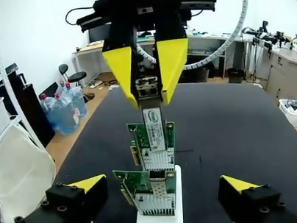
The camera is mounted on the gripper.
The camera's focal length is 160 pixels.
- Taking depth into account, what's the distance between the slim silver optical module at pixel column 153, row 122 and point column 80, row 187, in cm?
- Approximately 7.7 cm.
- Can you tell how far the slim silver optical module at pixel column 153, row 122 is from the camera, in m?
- Approximately 0.129 m.
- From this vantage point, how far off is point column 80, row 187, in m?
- Approximately 0.075 m.
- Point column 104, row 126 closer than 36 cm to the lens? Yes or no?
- No.
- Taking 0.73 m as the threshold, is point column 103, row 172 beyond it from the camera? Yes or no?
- No.
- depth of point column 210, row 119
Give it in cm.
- Approximately 42.5 cm.
